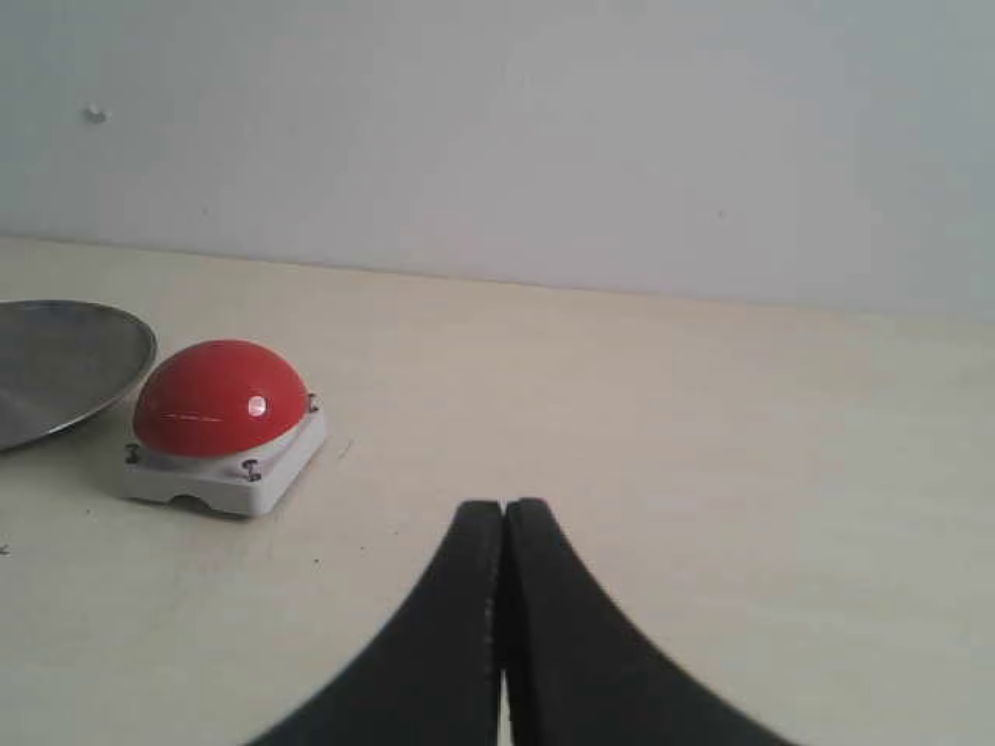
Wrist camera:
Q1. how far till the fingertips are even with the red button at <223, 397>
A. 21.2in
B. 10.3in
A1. B

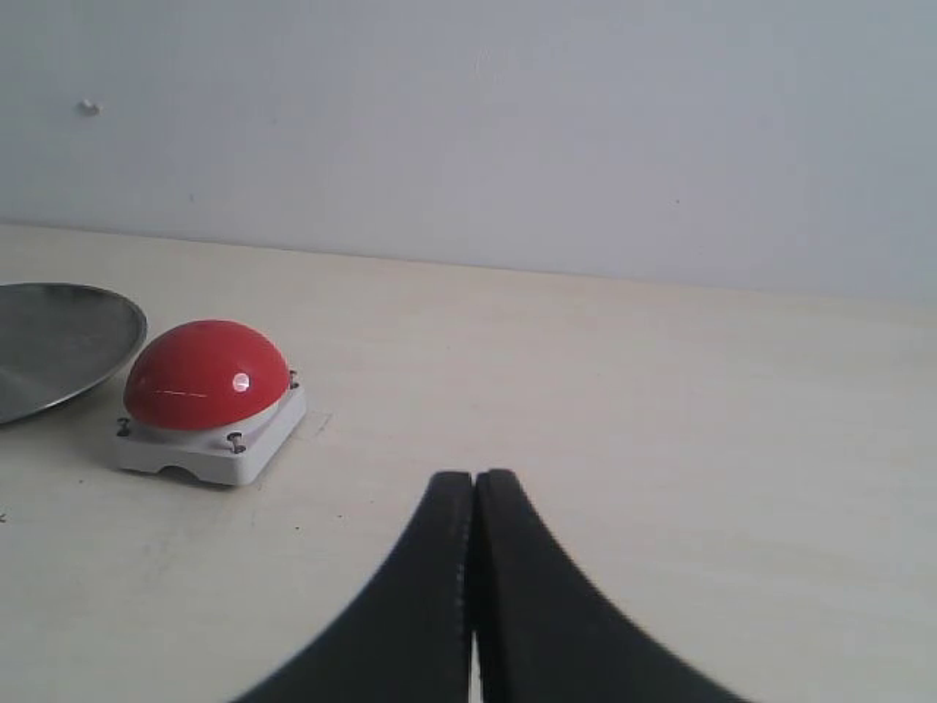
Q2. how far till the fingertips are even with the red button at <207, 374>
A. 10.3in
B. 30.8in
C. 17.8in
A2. A

